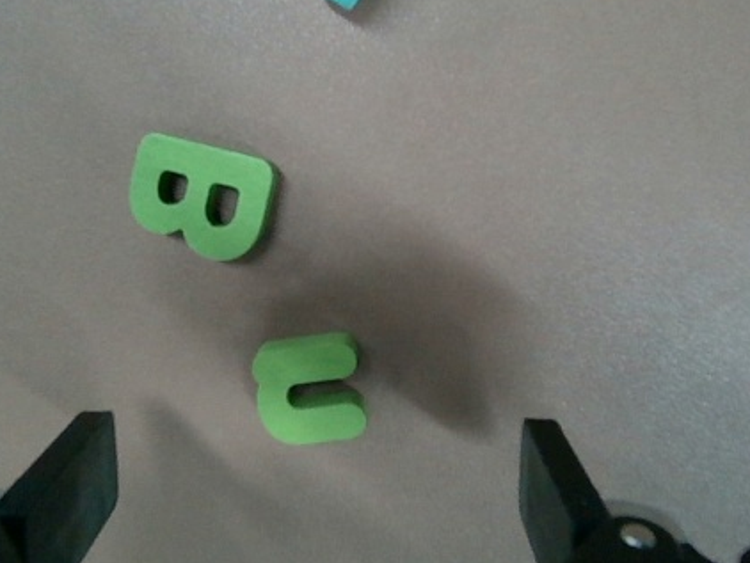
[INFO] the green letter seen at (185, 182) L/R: Left
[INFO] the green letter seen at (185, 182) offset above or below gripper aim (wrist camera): 2.5 in up
